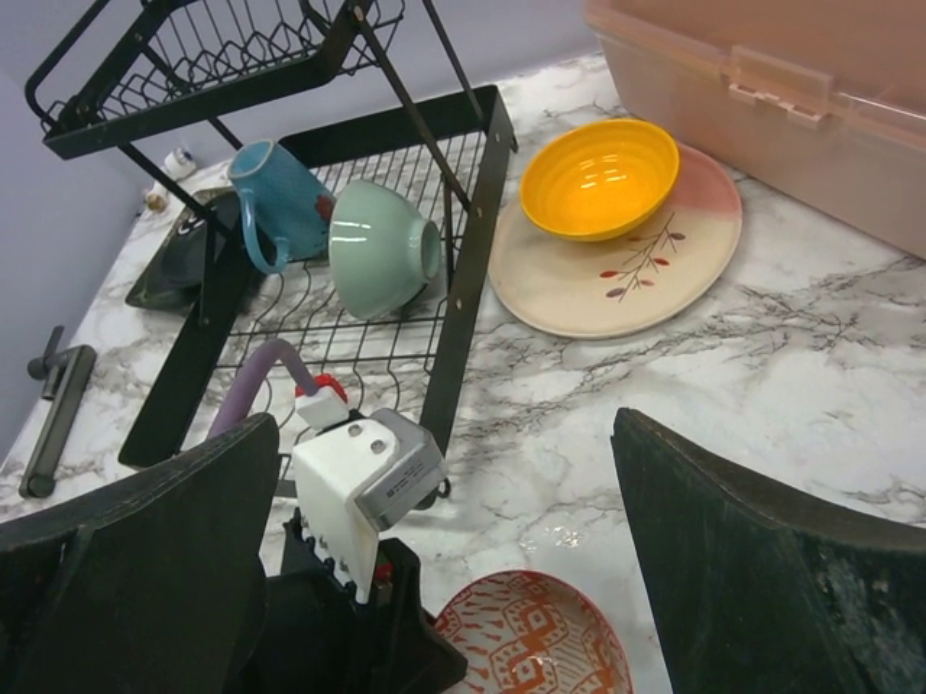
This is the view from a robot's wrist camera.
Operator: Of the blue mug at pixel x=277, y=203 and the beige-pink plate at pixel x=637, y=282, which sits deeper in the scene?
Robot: blue mug
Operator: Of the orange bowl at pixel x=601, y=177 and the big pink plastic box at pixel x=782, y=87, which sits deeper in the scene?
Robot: orange bowl
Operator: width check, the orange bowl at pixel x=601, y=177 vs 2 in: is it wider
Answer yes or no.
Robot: yes
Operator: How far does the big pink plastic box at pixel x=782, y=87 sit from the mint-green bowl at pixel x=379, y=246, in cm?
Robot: 29.2
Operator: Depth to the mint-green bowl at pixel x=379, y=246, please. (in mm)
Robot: 445
